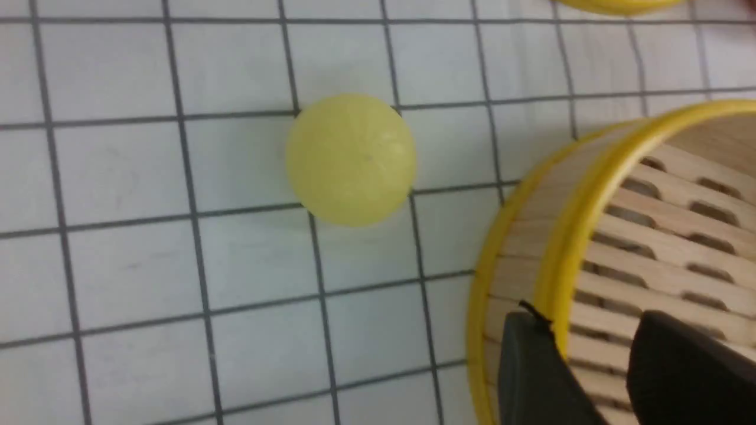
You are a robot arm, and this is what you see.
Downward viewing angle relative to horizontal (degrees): 71
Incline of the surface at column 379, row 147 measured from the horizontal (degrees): 15
